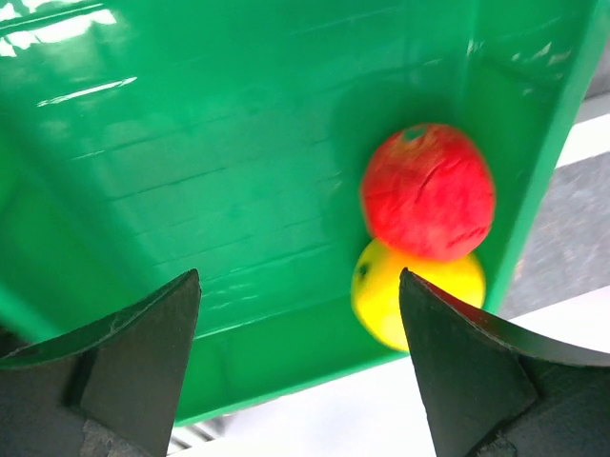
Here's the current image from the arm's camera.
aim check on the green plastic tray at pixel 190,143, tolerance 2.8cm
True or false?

False.

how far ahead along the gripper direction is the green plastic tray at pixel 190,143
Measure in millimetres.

69mm.

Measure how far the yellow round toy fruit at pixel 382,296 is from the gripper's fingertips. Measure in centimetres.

8.6cm.

